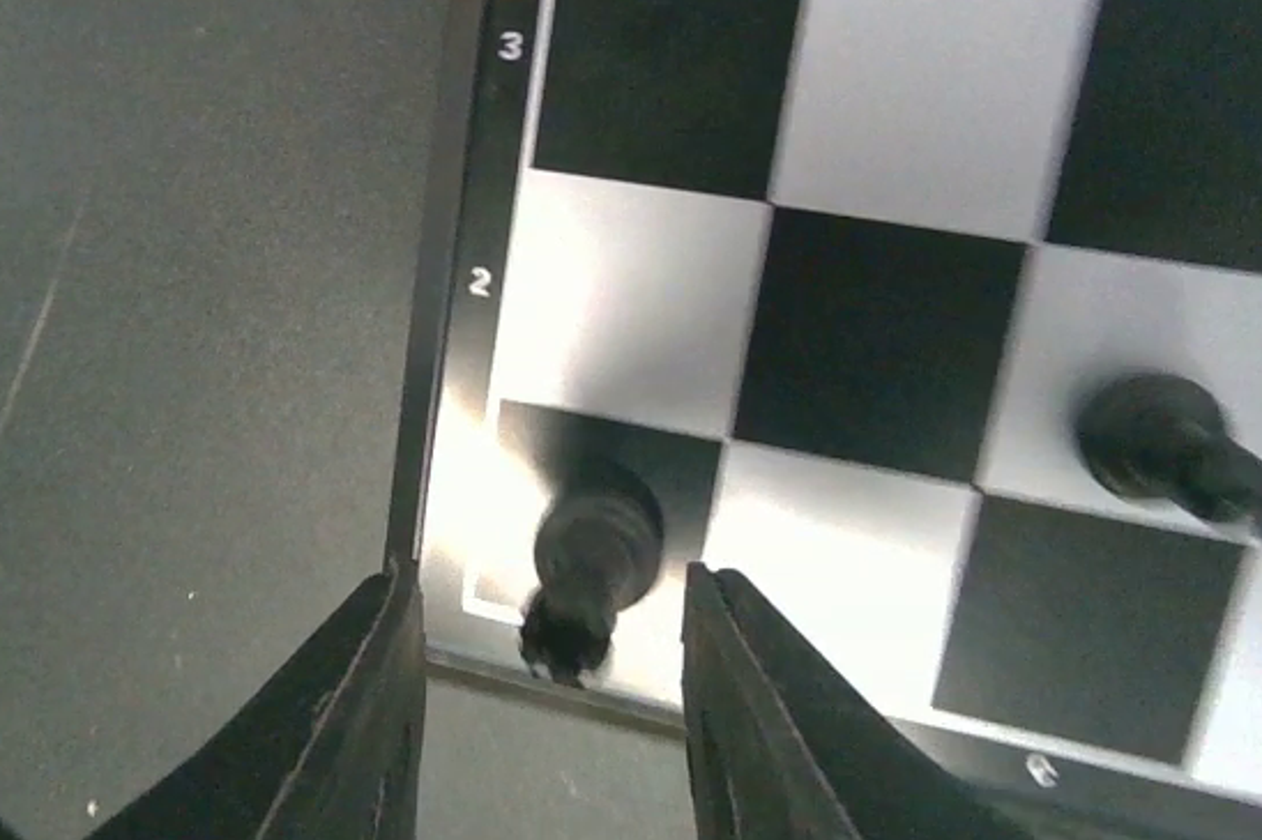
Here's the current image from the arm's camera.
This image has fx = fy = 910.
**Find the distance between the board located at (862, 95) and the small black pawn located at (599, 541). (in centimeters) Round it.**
7 cm

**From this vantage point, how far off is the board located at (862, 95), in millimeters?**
109 mm

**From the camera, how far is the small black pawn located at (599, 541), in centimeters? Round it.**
12 cm

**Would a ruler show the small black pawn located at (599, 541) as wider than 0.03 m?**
no

